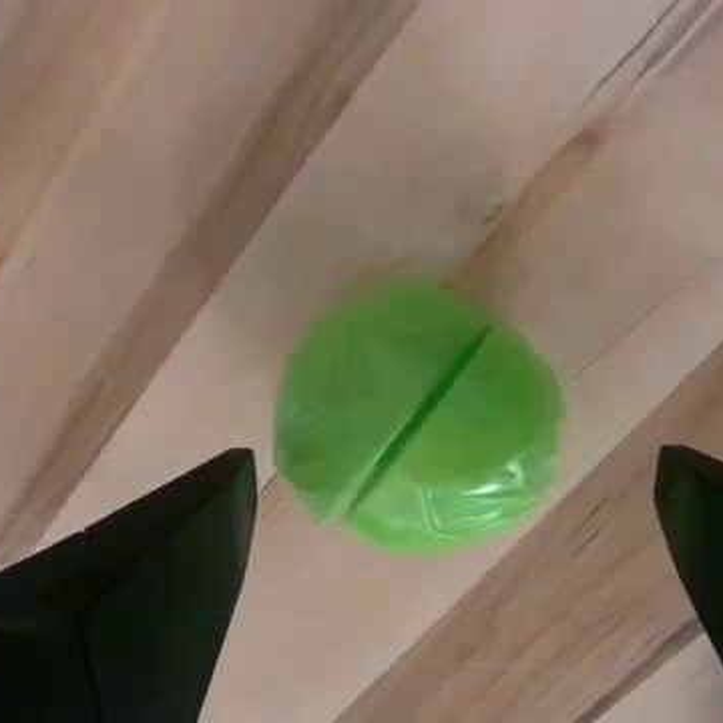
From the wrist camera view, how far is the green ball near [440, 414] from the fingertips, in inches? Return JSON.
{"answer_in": 0.6}
